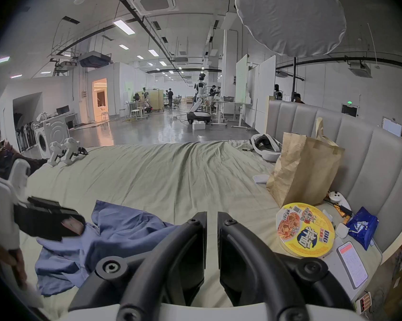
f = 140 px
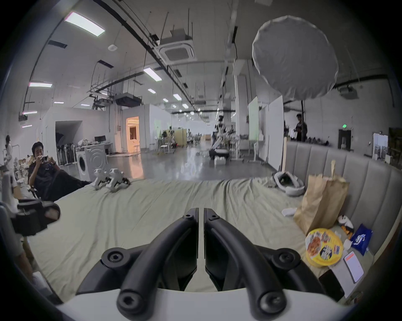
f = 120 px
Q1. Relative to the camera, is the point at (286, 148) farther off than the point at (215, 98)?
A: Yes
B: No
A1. B: No

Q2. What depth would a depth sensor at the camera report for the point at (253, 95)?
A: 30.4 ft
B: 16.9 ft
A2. B: 16.9 ft

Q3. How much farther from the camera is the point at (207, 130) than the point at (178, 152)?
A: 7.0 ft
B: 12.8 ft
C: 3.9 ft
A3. C: 3.9 ft

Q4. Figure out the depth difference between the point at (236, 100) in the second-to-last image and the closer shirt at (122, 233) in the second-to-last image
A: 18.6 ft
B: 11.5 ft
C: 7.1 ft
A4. B: 11.5 ft

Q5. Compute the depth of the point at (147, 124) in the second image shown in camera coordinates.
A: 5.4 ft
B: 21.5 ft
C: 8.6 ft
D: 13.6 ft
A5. B: 21.5 ft

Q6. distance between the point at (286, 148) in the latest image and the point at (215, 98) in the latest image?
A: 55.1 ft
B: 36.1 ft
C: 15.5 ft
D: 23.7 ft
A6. D: 23.7 ft

